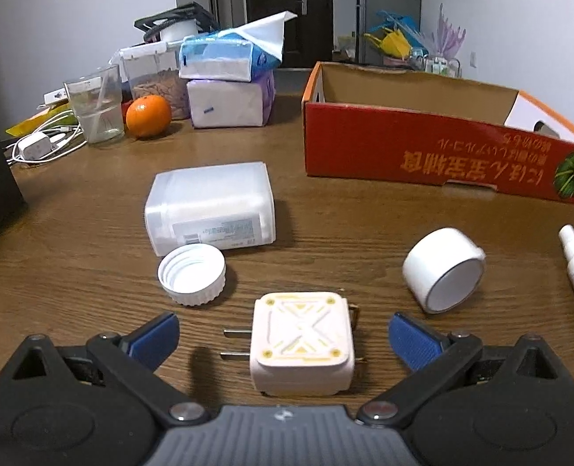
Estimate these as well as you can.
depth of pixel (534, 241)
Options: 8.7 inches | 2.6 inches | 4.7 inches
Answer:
8.7 inches
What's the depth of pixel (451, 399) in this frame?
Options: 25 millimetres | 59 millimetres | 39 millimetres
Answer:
59 millimetres
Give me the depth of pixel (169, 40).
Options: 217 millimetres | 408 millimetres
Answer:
408 millimetres
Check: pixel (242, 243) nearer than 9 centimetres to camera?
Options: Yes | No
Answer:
No
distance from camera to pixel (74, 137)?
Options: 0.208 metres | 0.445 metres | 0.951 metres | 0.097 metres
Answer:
0.445 metres
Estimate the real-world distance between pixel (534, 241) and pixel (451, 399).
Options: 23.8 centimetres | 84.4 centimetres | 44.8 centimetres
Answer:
23.8 centimetres
